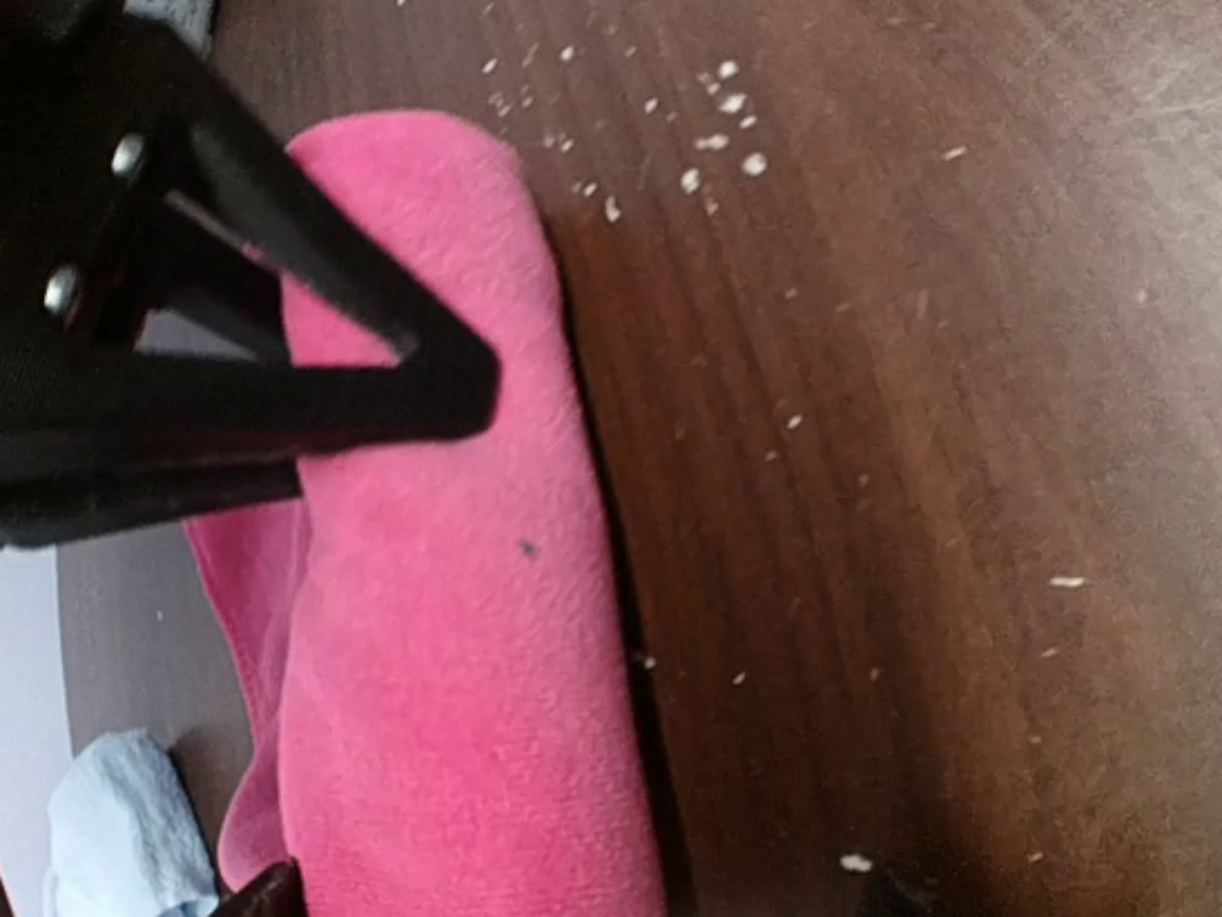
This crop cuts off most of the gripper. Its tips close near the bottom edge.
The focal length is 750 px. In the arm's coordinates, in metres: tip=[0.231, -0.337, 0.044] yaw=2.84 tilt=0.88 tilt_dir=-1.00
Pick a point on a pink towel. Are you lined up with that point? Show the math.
Pink towel: at (418, 614)
Going straight down, the gripper lands at: (587, 913)
Offset right in the picture ≈ -0.015 m
Offset up in the picture ≈ 0.041 m
Picture right, in the arm's axes = (cos(yaw), sin(yaw)) = (cos(2.84), sin(2.84)) = (-0.955, 0.297)
Picture up, in the arm's axes = (-sin(yaw), cos(yaw)) = (-0.297, -0.955)
Move = offset right * picture right + offset up * picture up = -0.015 * (-0.955, 0.297) + 0.041 * (-0.297, -0.955) = (0.002, -0.044) m
Goal = tip + move = (0.231, -0.337) + (0.002, -0.044) = (0.233, -0.381) m
Distance to move = sqrt(0.002^2 + (-0.044)^2) = 0.044 m
Lined up (within 0.02 m)? 0.044 >= 0.02, so no
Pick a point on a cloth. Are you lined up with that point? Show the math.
Cloth: at (130, 882)
Going straight down, the gripper lands at: (587, 913)
Offset right in the picture ≈ -0.234 m
Offset up in the picture ≈ -0.075 m (measured in the arm's xy plane; from this camera angle, the point appears above the landing spot)
Picture right, in the arm's axes = (cos(yaw), sin(yaw)) = (cos(2.84), sin(2.84)) = (-0.955, 0.297)
Picture up, in the arm's axes = (-sin(yaw), cos(yaw)) = (-0.297, -0.955)
Move = offset right * picture right + offset up * picture up = -0.234 * (-0.955, 0.297) + (-0.075) * (-0.297, -0.955) = (0.246, 0.002) m
Goal = tip + move = (0.231, -0.337) + (0.246, 0.002) = (0.477, -0.335) m
Distance to move = sqrt(0.246^2 + 0.002^2) = 0.246 m
Lined up (within 0.02 m)? 0.246 >= 0.02, so no
